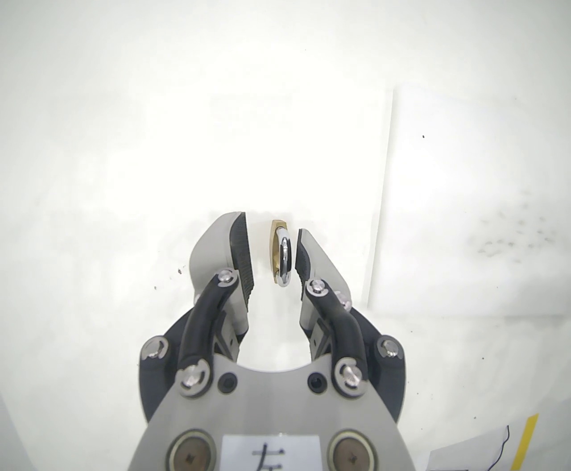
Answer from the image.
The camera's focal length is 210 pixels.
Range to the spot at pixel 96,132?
15.8 centimetres
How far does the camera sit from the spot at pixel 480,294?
20.1 centimetres
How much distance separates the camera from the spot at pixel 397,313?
19.8 centimetres
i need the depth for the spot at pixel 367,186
17.9 centimetres
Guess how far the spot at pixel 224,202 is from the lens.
17.3 centimetres
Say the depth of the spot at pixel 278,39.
15.9 centimetres
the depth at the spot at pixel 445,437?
23.0 centimetres
